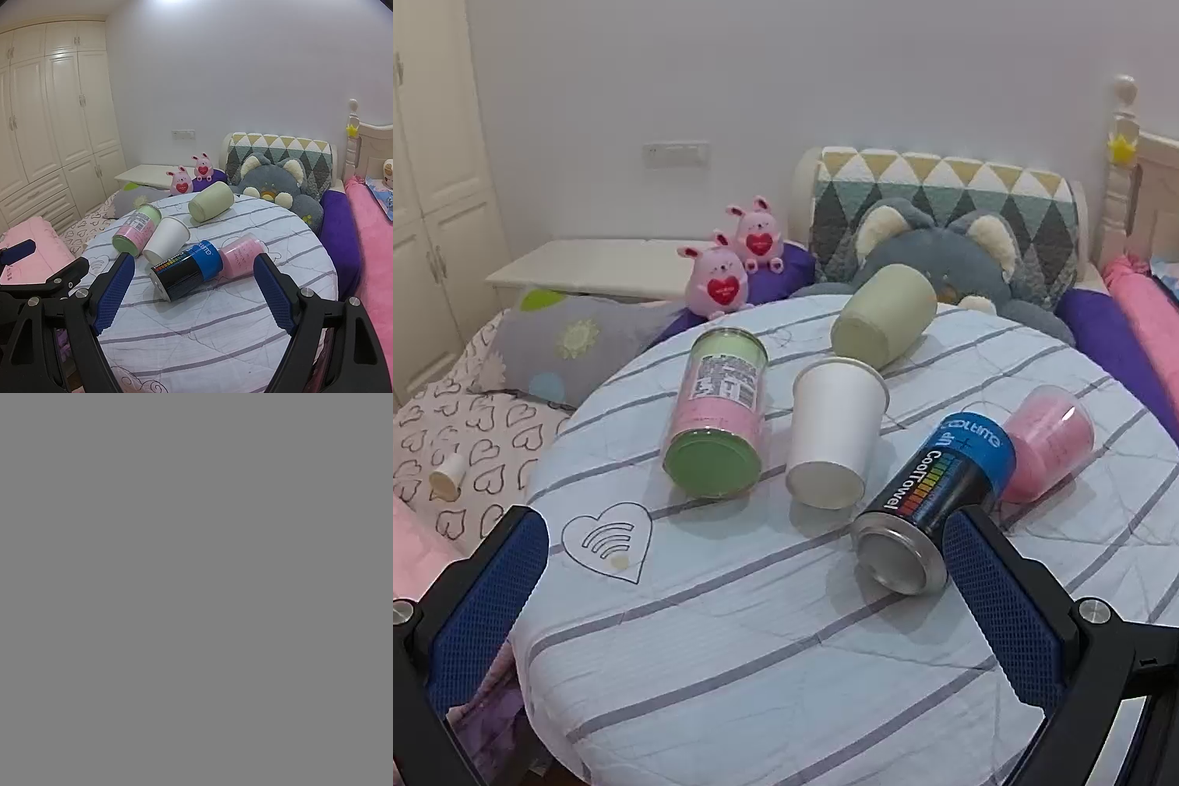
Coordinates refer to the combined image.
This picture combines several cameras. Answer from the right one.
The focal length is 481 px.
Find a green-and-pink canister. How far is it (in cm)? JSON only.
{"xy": [717, 417], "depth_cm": 30.3}
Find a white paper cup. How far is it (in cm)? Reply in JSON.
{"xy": [835, 440], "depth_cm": 29.4}
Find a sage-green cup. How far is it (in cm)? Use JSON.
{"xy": [883, 317], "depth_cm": 41.7}
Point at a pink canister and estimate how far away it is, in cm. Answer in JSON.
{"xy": [1045, 440], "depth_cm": 26.8}
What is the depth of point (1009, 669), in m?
0.070
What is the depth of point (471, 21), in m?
1.349
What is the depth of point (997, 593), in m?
0.079
